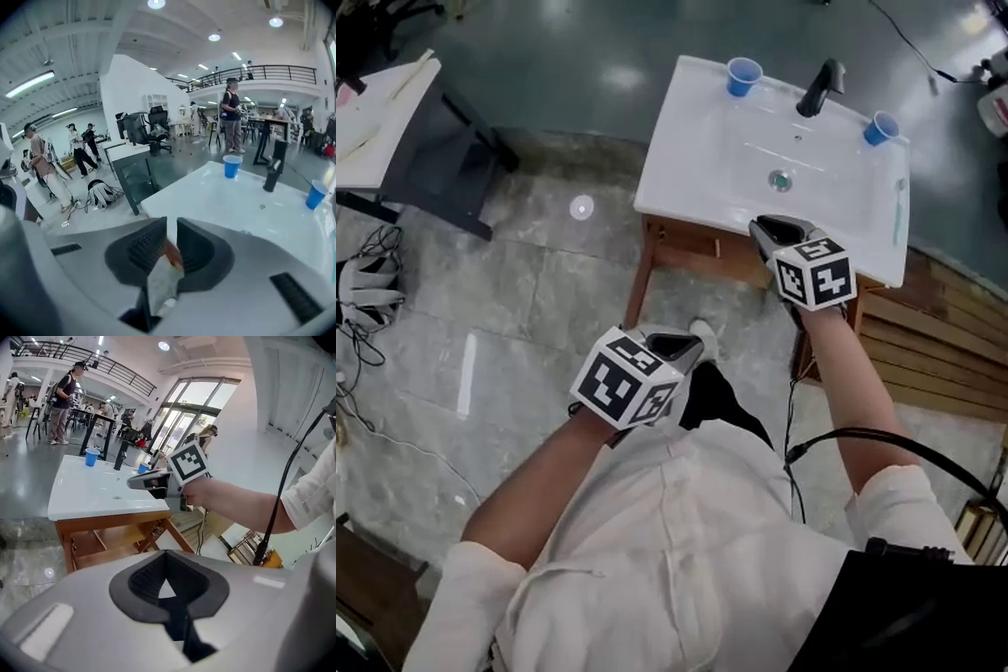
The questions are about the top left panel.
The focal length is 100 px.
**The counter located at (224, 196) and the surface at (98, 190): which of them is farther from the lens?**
surface at (98, 190)

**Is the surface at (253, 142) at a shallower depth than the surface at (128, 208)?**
no

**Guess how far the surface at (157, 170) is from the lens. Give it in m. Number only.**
1.64

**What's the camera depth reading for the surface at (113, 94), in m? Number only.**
2.30

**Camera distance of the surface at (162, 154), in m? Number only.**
2.38

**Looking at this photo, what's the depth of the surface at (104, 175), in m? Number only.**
2.30

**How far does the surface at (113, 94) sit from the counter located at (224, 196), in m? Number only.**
3.47

